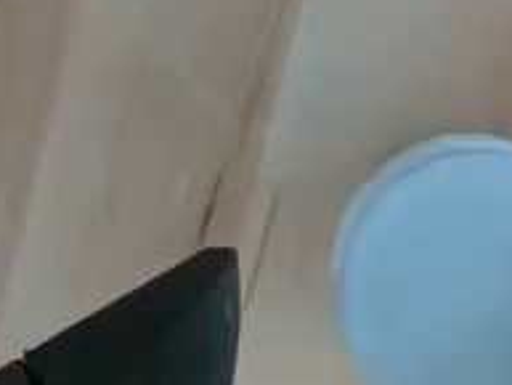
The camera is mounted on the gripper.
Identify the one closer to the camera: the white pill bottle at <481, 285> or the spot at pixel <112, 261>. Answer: The white pill bottle at <481, 285>.
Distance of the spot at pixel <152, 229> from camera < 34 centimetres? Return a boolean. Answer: True
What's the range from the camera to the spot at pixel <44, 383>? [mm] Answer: About 73 millimetres.
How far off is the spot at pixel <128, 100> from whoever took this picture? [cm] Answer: About 18.3 centimetres.
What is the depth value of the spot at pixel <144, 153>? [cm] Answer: About 18.3 centimetres.
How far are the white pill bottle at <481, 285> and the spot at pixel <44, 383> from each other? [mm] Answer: About 53 millimetres.
